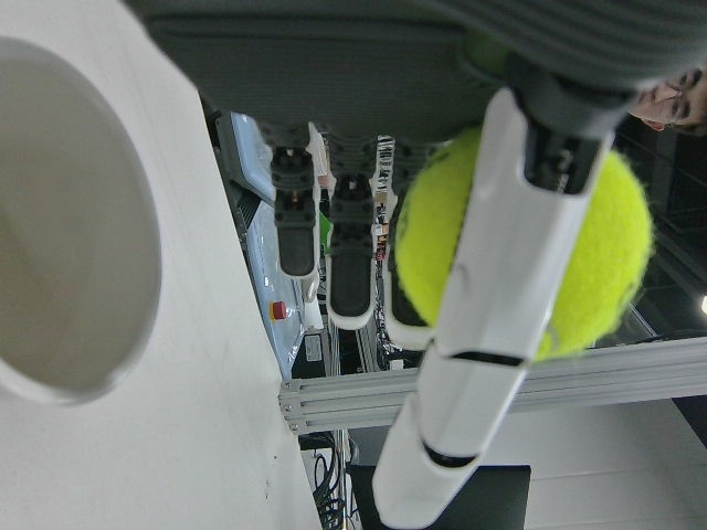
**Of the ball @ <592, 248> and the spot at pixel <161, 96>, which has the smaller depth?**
The ball @ <592, 248>.

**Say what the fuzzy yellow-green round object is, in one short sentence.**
It is a tennis ball.

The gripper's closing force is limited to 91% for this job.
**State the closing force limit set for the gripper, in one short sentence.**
The closing force limit is 91%.

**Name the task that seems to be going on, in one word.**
Grasping

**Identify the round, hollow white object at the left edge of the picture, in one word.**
Cup

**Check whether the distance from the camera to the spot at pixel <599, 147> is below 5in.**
Yes.

